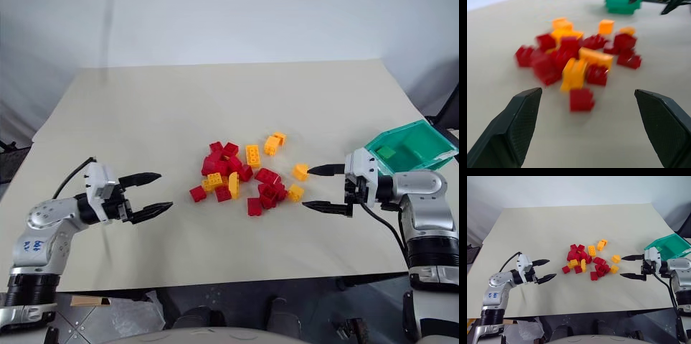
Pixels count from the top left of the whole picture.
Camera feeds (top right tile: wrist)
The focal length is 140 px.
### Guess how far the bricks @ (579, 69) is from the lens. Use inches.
It's 8 inches away.

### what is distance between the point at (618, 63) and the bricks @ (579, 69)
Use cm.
Somewhere around 9 centimetres.

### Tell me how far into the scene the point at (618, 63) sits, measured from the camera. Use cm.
Looks like 25 centimetres.

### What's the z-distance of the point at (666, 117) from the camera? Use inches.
3 inches or so.

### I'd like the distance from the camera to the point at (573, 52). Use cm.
Its depth is about 23 centimetres.

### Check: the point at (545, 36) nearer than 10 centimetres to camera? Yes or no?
No.

